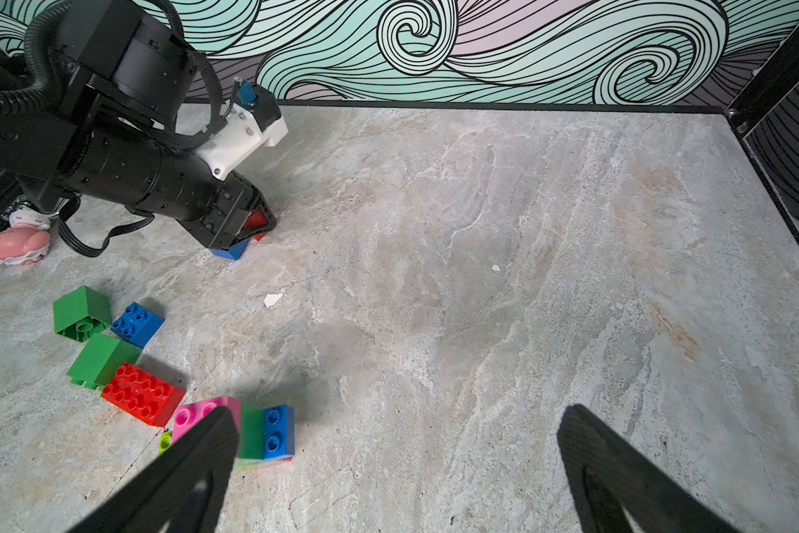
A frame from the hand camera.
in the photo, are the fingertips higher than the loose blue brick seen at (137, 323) No
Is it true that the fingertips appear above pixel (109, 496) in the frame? Yes
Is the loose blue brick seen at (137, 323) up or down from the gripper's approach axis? Down
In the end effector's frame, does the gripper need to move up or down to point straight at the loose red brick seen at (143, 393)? Down
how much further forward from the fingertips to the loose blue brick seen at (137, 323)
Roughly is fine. Roughly 8 inches
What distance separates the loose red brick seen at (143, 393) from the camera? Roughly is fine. Roughly 12 inches
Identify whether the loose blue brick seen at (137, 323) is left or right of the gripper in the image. Left
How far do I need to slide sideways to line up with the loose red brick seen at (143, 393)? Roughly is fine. Left by 9 inches
